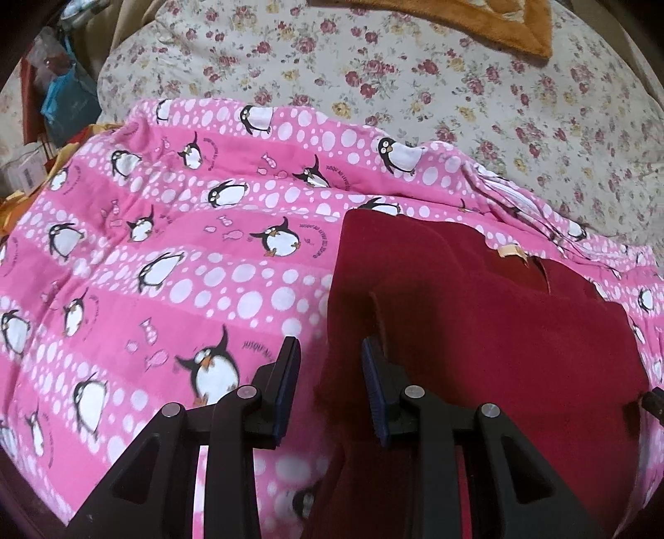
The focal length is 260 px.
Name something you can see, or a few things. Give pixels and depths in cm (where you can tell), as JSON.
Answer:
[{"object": "pink penguin blanket", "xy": [166, 270], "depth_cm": 19.4}, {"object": "collar tag", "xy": [513, 252], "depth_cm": 23.9}, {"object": "shared red garment", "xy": [477, 332]}]

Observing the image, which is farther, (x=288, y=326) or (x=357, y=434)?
(x=288, y=326)

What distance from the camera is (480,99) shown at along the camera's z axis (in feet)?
0.824

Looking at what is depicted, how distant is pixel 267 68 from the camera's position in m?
0.282

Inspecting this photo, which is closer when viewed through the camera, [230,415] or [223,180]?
[230,415]

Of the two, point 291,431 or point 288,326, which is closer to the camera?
point 291,431

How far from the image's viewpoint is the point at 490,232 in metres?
0.270

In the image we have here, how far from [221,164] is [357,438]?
350 mm

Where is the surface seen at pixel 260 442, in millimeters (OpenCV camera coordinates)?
(-21, 48, 62)

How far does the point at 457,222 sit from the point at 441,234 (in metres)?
0.040

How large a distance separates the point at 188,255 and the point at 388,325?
0.183 metres

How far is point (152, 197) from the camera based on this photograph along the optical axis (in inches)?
10.40

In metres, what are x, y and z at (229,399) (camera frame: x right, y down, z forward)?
(-0.033, 0.039, 0.070)

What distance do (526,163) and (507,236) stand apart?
0.118 metres

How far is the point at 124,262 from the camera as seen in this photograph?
21.3cm

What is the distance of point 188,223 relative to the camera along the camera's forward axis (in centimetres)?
24.8

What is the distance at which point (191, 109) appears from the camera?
0.274 m

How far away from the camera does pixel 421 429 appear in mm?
60
